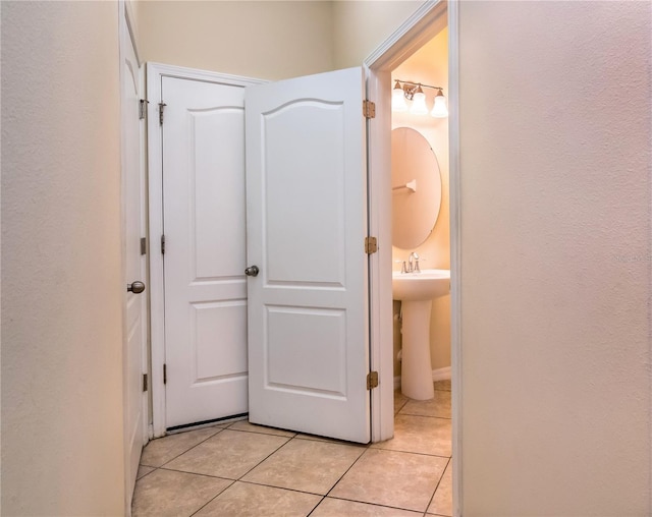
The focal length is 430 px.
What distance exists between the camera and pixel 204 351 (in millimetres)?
2561

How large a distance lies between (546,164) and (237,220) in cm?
191

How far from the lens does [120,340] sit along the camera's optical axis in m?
1.49

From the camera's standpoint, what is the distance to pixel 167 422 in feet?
8.02

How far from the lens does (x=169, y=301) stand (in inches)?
97.3

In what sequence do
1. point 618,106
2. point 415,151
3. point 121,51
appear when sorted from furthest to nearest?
point 415,151
point 121,51
point 618,106

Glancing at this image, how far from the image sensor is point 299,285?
7.96 ft

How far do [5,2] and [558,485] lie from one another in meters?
1.47

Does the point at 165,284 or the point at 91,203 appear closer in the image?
the point at 91,203

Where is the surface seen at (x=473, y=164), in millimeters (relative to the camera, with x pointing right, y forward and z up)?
(486, 1411, 311)

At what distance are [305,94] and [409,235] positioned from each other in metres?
1.34

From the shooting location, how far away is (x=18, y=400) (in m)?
0.63

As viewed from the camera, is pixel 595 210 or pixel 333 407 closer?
pixel 595 210

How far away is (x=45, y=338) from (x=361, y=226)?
1680 mm

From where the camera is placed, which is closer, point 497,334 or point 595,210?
point 595,210

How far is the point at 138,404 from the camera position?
2059 mm

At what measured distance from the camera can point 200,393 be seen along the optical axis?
2.54 meters

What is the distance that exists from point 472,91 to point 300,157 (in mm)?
1189

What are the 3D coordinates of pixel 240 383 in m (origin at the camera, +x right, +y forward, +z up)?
(-0.53, 2.65, -0.77)

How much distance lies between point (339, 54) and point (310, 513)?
2.57 metres

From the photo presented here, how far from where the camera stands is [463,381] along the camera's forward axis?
57.9 inches

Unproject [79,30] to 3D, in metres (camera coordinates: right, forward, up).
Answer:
(-0.57, 0.98, 0.53)

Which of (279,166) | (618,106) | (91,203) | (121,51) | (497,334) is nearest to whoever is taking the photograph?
(618,106)
